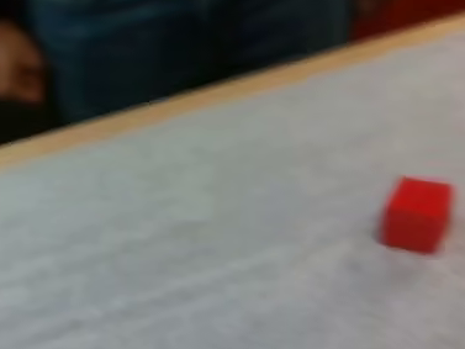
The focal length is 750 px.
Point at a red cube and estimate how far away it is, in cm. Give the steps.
Pixel: (416, 212)
Endpoints: (409, 251), (423, 179)
Size in the image = √((423 - 409)² + (251 - 179)²) = 73 px
Actual size ≈ 5.0 cm
Depth = focal length × actual size / size in the image = 750 × 5.0 / 73 = 51.4 cm
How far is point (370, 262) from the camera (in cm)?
49.9
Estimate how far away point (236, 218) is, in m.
0.55
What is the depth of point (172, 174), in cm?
61.2
